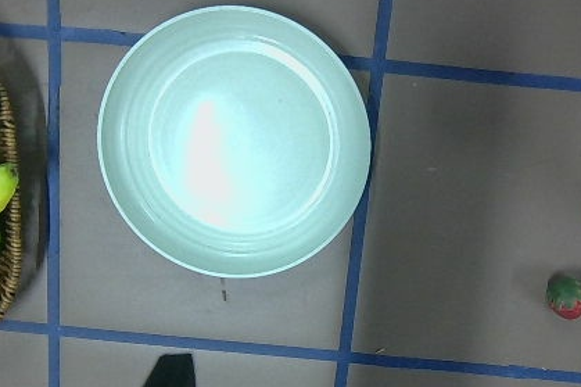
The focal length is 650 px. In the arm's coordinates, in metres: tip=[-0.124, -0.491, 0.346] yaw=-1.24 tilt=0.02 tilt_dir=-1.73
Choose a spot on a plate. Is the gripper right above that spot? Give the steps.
Plate: at (235, 143)
Going straight down, the gripper lands at: (358, 168)
Gap right in the image ≈ -0.091 m
Gap up in the image ≈ 0.018 m
Image right, in the arm's axes = (cos(yaw), sin(yaw)) = (cos(-1.24), sin(-1.24)) = (0.325, -0.946)
Image up, in the arm's axes = (-sin(yaw), cos(yaw)) = (0.946, 0.325)
Move = gap right × image right + gap up × image up = -0.091 × (0.325, -0.946) + 0.018 × (0.946, 0.325) = (-0.013, 0.092) m
New position = tip + move = (-0.124, -0.491) + (-0.013, 0.092) = (-0.137, -0.399) m
Distance to move = √((-0.013)² + 0.092²) = 0.093 m
Lined up (within 0.02 m)? 0.093 ≥ 0.02, so no
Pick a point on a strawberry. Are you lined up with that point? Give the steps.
Strawberry: at (567, 291)
Going straight down, the gripper lands at: (358, 168)
Gap right in the image ≈ 0.157 m
Gap up in the image ≈ -0.098 m
Image right, in the arm's axes = (cos(yaw), sin(yaw)) = (cos(-1.24), sin(-1.24)) = (0.325, -0.946)
Image up, in the arm's axes = (-sin(yaw), cos(yaw)) = (0.946, 0.325)
Move = gap right × image right + gap up × image up = 0.157 × (0.325, -0.946) + (-0.098) × (0.946, 0.325) = (-0.042, -0.180) m
New position = tip + move = (-0.124, -0.491) + (-0.042, -0.180) = (-0.166, -0.671) m
Distance to move = √((-0.042)² + (-0.180)²) = 0.185 m
Lined up (within 0.02 m)? 0.185 ≥ 0.02, so no
